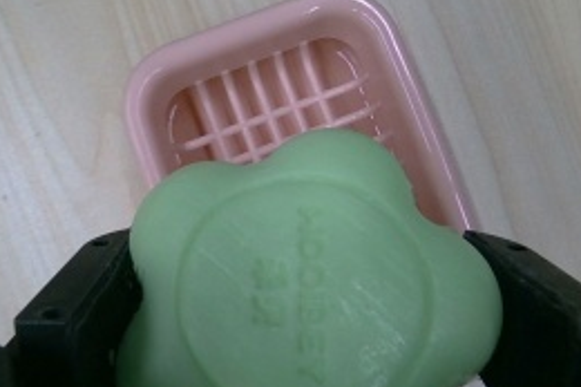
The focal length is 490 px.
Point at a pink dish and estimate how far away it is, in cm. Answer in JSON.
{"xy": [287, 90], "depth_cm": 15.5}
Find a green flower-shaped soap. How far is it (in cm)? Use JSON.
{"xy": [305, 318], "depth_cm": 6.9}
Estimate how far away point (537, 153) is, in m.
0.17
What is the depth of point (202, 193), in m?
0.08
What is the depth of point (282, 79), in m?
0.15
